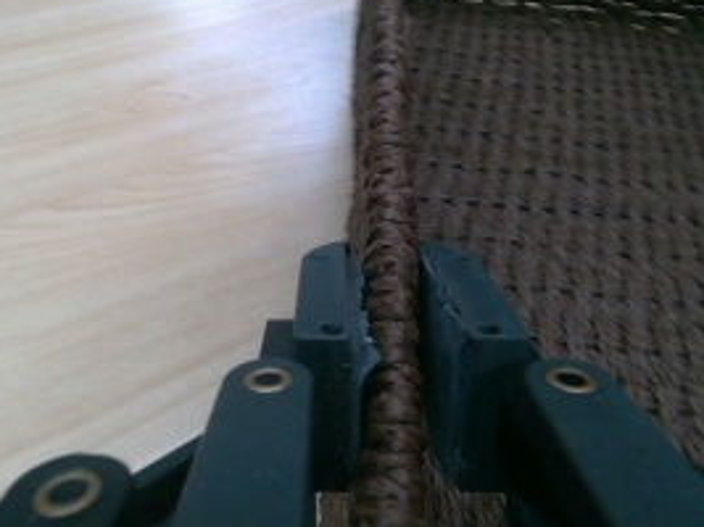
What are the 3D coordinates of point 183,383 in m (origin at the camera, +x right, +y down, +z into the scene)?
(-0.060, 0.043, 0.202)

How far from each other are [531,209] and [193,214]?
0.492ft

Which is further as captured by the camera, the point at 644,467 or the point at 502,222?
the point at 502,222

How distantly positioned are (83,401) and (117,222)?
83 millimetres

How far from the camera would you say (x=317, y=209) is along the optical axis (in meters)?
0.263

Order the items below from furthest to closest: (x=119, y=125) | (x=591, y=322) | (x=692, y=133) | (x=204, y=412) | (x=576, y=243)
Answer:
(x=692, y=133), (x=119, y=125), (x=576, y=243), (x=591, y=322), (x=204, y=412)

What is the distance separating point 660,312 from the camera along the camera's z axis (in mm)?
229

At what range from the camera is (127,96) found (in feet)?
0.976

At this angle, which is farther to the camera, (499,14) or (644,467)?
(499,14)

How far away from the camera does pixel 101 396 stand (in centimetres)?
19.4

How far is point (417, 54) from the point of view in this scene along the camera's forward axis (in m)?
0.326

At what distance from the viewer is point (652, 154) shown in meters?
0.292

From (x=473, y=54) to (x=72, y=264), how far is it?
0.243 meters

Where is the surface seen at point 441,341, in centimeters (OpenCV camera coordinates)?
(1.3, 1.2, 8.8)

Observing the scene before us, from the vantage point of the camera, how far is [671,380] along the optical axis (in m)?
0.208

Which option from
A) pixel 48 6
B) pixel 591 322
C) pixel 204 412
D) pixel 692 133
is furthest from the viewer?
pixel 48 6

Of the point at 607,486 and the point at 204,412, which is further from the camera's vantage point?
the point at 204,412

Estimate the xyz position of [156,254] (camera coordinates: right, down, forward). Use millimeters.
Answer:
(-82, -4, 236)

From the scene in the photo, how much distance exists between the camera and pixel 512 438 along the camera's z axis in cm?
7.5

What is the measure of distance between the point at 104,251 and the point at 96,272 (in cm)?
1.1

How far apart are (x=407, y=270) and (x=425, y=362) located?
17mm

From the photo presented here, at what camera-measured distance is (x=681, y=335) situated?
0.223m

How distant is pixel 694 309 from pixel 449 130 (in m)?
0.133
